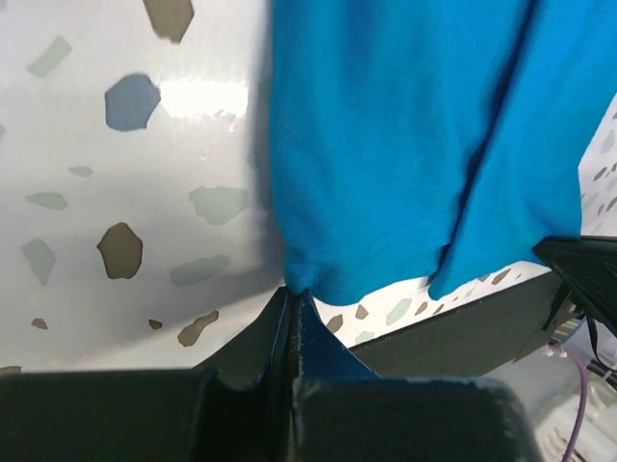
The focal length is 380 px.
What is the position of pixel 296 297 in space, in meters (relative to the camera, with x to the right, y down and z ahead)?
(-0.006, 0.022, 0.128)

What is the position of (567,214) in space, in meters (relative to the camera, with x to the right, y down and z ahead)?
(0.155, -0.012, 0.228)

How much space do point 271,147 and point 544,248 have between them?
0.202m

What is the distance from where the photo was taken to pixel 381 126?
0.139m

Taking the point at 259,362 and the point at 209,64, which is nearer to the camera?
the point at 259,362

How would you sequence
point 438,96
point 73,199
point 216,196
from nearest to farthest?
point 73,199 → point 216,196 → point 438,96

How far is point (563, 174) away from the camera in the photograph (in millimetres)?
220

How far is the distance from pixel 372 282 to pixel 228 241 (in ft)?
0.256

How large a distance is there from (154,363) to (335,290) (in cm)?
7.7

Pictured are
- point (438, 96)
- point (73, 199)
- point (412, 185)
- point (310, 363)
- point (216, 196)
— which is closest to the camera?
point (310, 363)

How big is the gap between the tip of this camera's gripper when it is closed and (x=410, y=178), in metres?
0.070

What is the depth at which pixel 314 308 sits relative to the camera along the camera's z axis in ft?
0.384

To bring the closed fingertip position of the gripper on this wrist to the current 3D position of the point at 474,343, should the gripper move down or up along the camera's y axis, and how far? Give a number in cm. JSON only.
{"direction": "down", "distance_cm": 6.6}

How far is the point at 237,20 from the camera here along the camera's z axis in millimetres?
97

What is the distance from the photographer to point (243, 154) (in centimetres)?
11.8

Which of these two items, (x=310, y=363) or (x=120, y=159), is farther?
(x=120, y=159)

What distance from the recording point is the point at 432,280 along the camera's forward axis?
223 millimetres

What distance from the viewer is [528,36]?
151mm

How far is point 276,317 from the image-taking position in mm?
108

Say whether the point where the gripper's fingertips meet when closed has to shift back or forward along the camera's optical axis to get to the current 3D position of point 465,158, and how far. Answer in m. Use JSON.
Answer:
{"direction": "forward", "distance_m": 0.025}

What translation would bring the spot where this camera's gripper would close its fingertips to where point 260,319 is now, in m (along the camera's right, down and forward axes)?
(-0.007, 0.000, -0.041)

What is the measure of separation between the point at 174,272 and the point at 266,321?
43mm

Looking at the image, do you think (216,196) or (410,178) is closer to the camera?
(216,196)

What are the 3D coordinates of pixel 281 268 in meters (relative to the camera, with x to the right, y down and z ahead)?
(-0.014, 0.014, 0.153)

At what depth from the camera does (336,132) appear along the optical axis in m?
0.127

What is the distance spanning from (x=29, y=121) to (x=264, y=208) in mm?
70

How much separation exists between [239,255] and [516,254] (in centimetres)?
18.7
